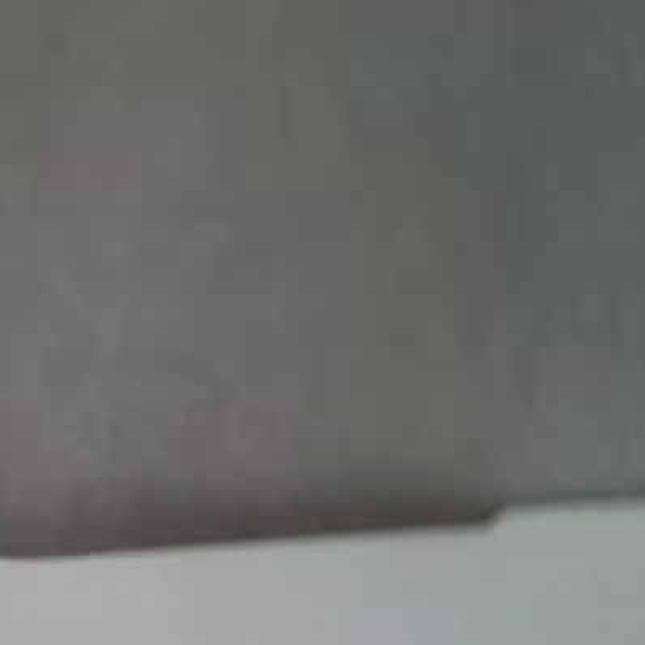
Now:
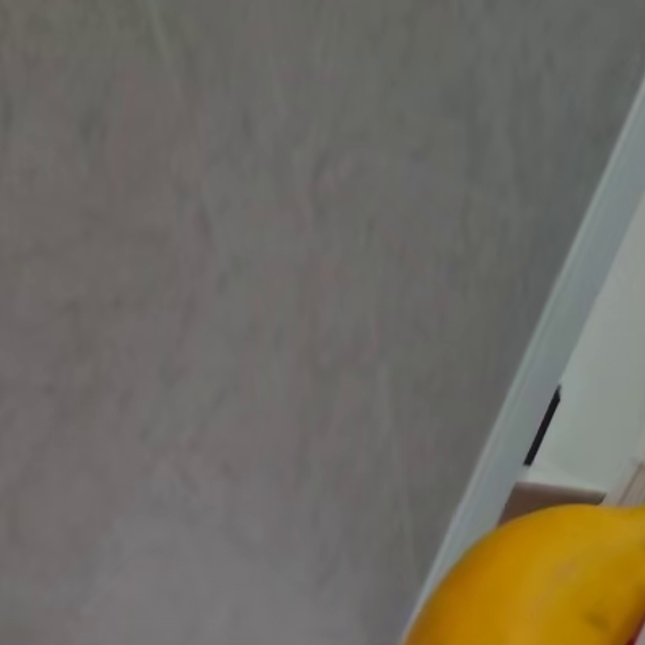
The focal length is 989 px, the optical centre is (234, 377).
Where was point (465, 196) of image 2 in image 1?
out of view
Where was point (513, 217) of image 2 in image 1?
out of view
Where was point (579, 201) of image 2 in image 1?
out of view
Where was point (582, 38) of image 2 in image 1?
out of view
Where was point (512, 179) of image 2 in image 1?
out of view
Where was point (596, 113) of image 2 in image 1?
out of view
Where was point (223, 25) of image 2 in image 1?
out of view
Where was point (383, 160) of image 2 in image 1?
out of view
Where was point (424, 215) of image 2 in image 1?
out of view
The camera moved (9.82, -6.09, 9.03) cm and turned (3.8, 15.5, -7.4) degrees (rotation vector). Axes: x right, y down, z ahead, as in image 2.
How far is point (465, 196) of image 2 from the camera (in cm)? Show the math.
In image 1: out of view, so can't triangulate
Depth by eye: about 66.7 cm
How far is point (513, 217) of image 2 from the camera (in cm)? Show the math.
In image 1: out of view, so can't triangulate
Depth by eye: about 71.0 cm
